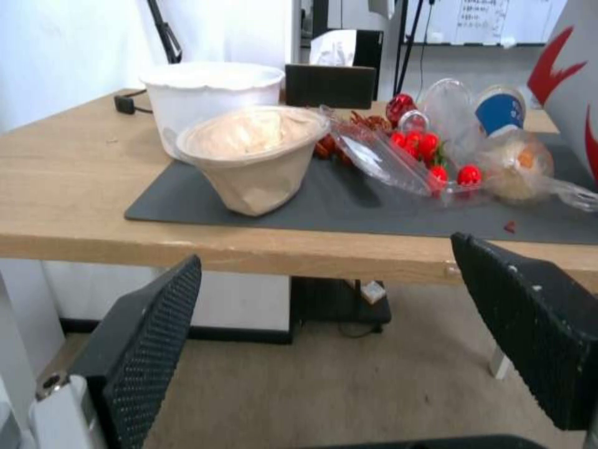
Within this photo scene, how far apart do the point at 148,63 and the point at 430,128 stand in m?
0.740

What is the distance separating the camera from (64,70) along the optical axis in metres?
0.828

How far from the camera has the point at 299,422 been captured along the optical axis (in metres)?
0.939

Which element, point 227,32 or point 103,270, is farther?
point 103,270

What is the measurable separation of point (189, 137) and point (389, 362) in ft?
3.353

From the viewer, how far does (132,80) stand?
0.838 meters

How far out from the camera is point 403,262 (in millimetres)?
279

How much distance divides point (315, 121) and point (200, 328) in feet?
3.059

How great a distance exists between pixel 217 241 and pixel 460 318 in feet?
4.266

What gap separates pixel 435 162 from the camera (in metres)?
0.404

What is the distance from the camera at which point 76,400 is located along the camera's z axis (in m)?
0.063

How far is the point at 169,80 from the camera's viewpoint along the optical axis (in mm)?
499

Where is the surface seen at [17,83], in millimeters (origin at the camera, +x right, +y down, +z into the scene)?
(-799, -313, 844)

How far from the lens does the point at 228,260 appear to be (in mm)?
286

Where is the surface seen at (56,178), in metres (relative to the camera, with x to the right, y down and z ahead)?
(-0.316, -0.052, 0.388)

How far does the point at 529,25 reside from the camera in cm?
230.7

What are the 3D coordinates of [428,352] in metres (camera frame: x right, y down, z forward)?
(0.492, 0.351, 1.162)

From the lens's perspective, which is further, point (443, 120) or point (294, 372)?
point (294, 372)

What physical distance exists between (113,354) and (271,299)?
3.394 ft

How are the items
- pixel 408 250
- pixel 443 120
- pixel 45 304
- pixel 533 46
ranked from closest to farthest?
pixel 408 250 → pixel 443 120 → pixel 45 304 → pixel 533 46

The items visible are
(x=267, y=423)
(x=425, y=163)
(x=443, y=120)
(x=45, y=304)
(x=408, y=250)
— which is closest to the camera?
(x=408, y=250)

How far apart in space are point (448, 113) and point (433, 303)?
1.033m

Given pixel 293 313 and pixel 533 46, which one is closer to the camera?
pixel 293 313
